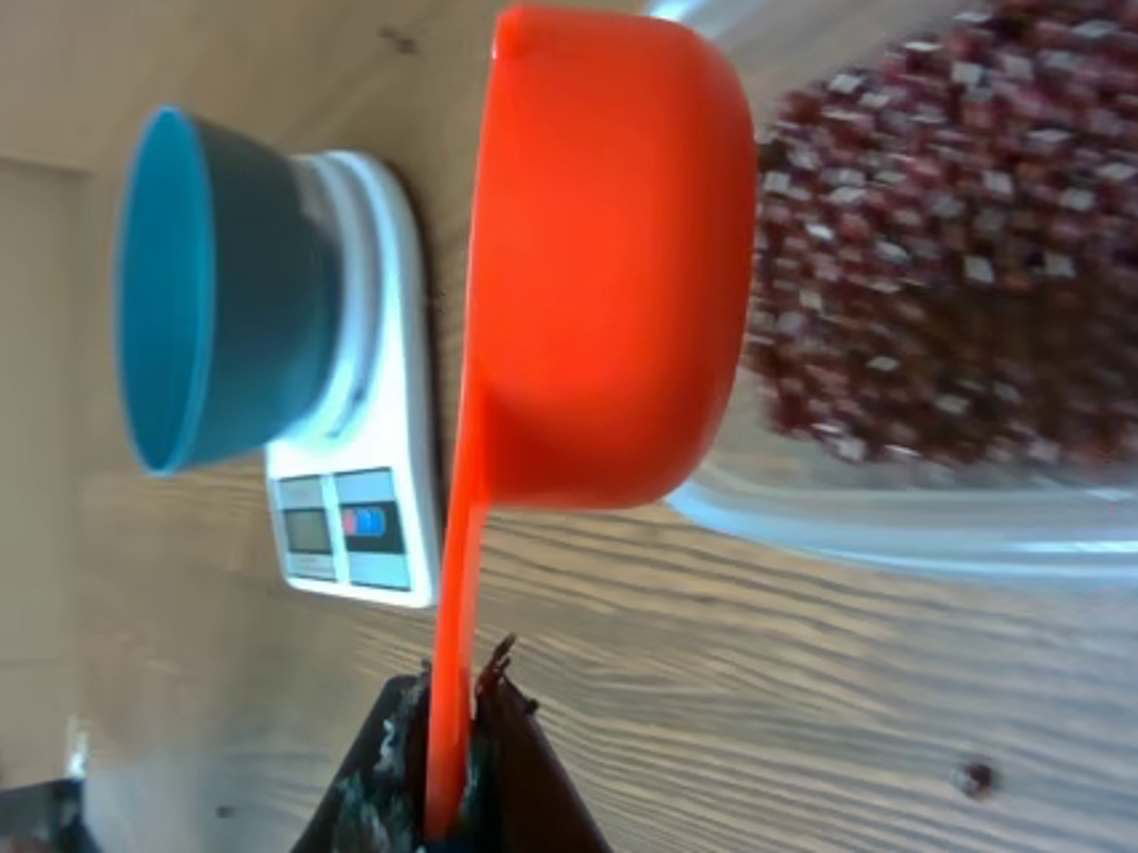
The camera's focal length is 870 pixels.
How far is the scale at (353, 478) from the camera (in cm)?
41.0
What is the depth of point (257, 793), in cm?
56.7
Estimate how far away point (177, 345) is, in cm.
47.0
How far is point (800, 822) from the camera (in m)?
0.232
